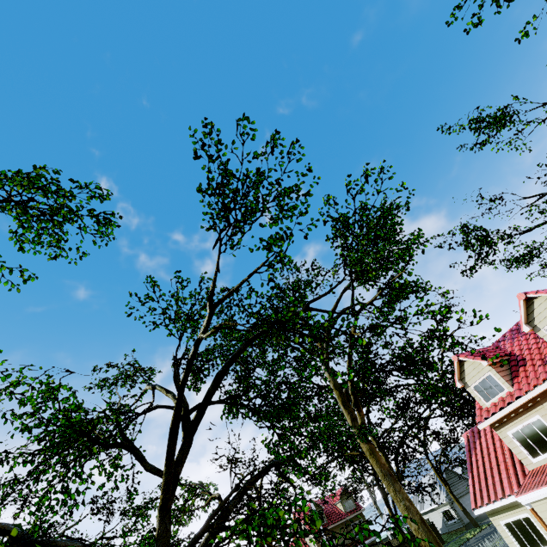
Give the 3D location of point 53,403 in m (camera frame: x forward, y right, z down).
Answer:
(5.78, -4.61, 2.73)

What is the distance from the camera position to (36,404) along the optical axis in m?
5.55

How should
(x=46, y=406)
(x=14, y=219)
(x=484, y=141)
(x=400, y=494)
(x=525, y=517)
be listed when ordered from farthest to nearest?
(x=484, y=141) > (x=400, y=494) > (x=525, y=517) > (x=14, y=219) > (x=46, y=406)

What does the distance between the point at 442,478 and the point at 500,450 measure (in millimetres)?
28041

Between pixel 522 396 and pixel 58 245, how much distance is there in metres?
24.4

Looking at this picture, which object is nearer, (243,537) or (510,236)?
(243,537)

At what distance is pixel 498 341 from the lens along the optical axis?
57.7 feet

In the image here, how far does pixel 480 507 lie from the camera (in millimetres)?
15799

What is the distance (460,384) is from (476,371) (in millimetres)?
1185

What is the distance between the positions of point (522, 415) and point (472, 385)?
7.72 ft

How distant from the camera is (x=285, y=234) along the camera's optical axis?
5935 millimetres

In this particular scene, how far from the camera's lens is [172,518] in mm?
8143

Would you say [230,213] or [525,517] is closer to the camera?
[230,213]

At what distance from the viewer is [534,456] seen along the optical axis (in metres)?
13.1

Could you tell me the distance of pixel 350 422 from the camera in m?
21.7

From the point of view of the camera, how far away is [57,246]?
1509 centimetres

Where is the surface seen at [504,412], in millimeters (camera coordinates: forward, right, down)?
(13687, 11501, 6900)

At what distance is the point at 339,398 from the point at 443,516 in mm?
33249

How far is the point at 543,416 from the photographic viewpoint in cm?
1271

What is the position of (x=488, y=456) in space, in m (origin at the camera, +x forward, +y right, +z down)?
(16.85, 13.21, 11.19)

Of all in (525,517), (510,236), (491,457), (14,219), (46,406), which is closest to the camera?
(46,406)

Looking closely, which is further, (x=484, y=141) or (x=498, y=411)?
(x=484, y=141)

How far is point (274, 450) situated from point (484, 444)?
698 inches
